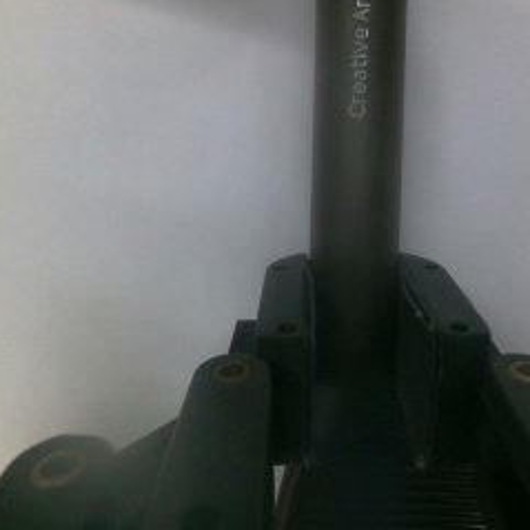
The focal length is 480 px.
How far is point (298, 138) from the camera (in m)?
0.113
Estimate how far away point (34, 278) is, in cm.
12.2
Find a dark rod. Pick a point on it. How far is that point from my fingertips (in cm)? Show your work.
Where the fingertips would meet: pixel (345, 299), depth ≈ 11.2 cm
Dark rod: pixel (362, 23), depth ≈ 7.7 cm
Ahead = object depth − fingertip depth = 7.7 − 11.2 = -3.5 cm
Right of the fingertips ≈ 0.0 cm
Down from the fingertips ≈ -4.7 cm
Distance = √(ahead² + right² + down²) = √((-3.5)² + 0.0² + (-4.7)²) = 5.9 cm
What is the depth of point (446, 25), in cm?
10.8
